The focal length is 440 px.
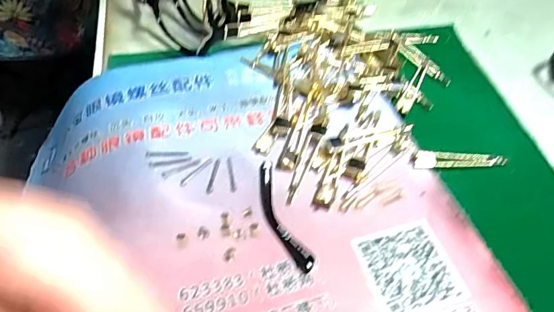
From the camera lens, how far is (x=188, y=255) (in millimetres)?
240

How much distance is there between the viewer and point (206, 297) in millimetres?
228

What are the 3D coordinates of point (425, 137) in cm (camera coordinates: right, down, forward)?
(10.2, -1.3, 30.0)

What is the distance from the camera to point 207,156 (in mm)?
277

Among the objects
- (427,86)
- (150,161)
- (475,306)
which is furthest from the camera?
(427,86)

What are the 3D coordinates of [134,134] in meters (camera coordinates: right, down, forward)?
(-0.091, -0.014, 0.280)

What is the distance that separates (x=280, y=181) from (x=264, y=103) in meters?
0.067

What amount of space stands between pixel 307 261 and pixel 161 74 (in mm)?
174

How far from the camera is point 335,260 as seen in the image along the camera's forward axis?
245 millimetres

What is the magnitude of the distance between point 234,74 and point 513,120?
8.27 inches

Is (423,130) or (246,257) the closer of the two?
(246,257)

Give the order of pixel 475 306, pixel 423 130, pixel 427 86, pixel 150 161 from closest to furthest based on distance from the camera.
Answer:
pixel 475 306, pixel 150 161, pixel 423 130, pixel 427 86

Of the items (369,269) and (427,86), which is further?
(427,86)

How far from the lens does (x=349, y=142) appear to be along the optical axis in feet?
0.947

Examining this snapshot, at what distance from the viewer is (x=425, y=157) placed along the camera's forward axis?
291 mm

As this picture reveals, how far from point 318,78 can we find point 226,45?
0.076 metres

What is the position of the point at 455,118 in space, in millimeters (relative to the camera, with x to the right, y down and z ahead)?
(129, -28, 316)

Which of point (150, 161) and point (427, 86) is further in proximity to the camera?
point (427, 86)

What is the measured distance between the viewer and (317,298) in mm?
230

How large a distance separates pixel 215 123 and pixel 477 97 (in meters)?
0.201

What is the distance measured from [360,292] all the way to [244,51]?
204 millimetres

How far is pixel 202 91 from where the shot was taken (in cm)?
31.4

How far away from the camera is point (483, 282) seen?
23.9cm
